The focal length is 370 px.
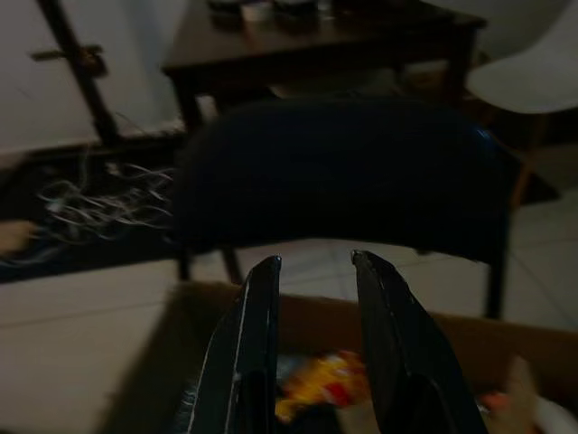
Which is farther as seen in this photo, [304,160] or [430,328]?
[304,160]

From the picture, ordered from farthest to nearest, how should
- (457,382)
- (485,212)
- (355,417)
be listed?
(485,212)
(355,417)
(457,382)

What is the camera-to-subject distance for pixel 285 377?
1.404 ft

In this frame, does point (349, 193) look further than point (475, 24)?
No

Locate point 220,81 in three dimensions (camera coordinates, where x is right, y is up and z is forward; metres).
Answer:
(-0.142, 0.292, 0.802)

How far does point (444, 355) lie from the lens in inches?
2.76

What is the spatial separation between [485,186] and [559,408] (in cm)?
23.4

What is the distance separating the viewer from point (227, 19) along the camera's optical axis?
1.079 metres

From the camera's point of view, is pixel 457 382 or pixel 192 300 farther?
pixel 192 300

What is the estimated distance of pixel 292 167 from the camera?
1.540 ft

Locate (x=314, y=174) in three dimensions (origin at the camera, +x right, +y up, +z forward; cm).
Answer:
(3.6, 5.3, 46.6)

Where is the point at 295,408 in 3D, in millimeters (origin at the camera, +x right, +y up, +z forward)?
(9, -180, 348)

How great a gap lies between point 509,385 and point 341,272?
0.790 meters

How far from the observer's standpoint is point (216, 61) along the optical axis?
0.784 metres

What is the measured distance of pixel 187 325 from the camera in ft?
1.518

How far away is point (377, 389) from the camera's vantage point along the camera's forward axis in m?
0.079

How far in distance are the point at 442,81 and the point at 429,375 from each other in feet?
3.009

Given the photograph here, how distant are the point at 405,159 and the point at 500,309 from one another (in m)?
0.211

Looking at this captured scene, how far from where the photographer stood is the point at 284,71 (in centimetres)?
80.3

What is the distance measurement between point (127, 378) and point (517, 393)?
1.235 ft

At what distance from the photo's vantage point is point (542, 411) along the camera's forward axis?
36.1 cm

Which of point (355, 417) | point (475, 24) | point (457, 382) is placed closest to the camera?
point (457, 382)

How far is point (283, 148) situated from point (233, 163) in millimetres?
67
